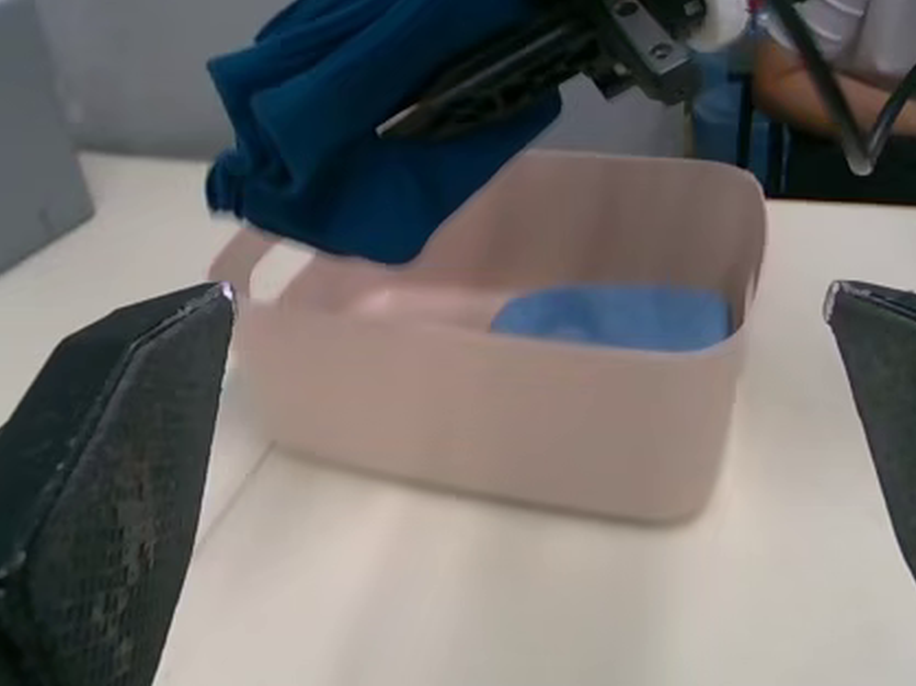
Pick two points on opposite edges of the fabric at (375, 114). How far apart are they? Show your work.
True size ≈ 10.5 cm
Edges: (235, 213), (529, 7)
Size in the image = √((529 - 235)² + (213 - 7)²) = 359 px
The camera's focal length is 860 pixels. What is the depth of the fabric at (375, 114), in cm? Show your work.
Distance from the camera = focal length · true size / size in the image = 860 · 10.5 / 359 = 25.2 cm
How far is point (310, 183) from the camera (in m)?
0.246
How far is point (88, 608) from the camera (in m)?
0.063
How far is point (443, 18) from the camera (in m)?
0.238
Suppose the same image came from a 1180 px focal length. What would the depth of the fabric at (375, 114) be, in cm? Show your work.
Distance from the camera = focal length · true size / size in the image = 1180 · 10.5 / 359 = 34.5 cm
